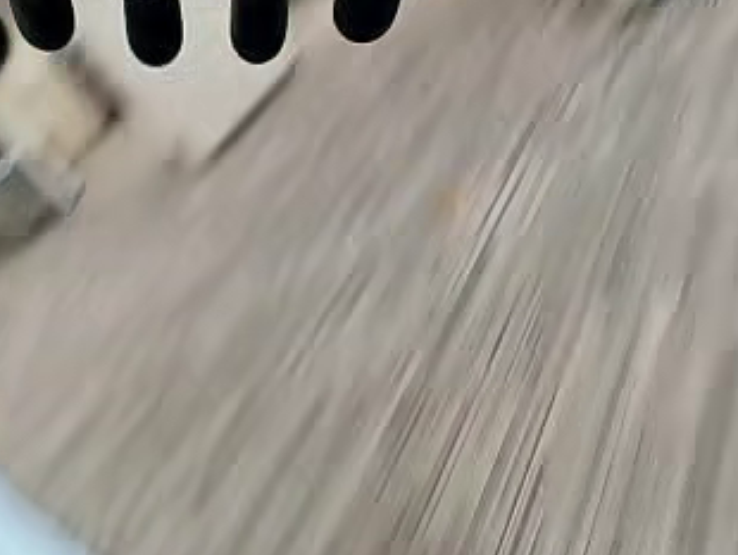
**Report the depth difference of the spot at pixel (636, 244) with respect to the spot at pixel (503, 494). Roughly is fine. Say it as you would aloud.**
thirty-one centimetres

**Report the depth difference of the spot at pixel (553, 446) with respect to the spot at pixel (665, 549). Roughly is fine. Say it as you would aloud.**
twenty-three centimetres

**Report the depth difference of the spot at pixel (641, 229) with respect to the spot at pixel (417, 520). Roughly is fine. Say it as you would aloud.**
twenty-eight centimetres

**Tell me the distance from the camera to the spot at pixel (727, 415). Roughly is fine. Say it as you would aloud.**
one hundred twelve centimetres

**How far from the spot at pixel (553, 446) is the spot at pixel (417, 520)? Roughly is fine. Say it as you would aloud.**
twenty-four centimetres

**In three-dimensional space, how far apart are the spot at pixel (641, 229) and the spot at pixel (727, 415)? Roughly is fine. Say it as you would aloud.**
fifty-one centimetres

